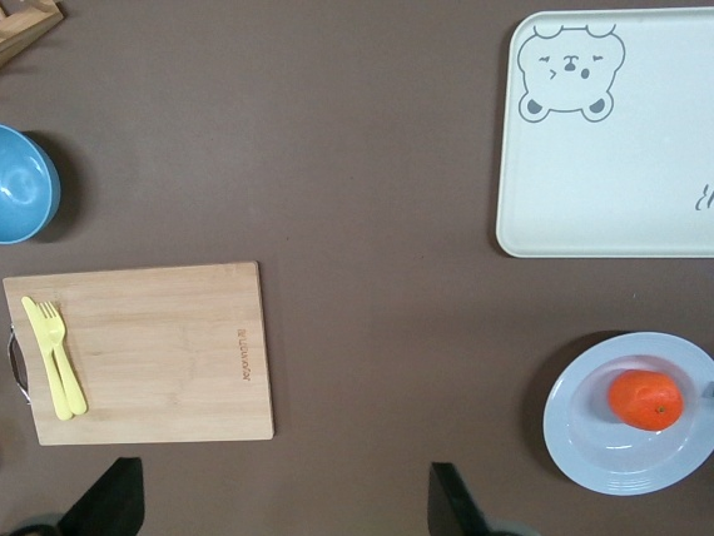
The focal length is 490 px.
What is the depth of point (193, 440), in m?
0.658
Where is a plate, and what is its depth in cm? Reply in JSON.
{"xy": [611, 457], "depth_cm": 63.6}
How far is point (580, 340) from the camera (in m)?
0.611
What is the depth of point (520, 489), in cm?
66.4
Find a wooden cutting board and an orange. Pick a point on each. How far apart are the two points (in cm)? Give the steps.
Wooden cutting board: at (167, 341), depth ≈ 62.6 cm
Orange: at (645, 400), depth ≈ 57.3 cm
Gap in the image plane ≈ 58.9 cm
Depth gap = 62.6 − 57.3 = 5.3 cm
Straight-line distance = √(gap in the image plane² + depth gap²) = √(58.9² + 5.3²) = 59.1 cm
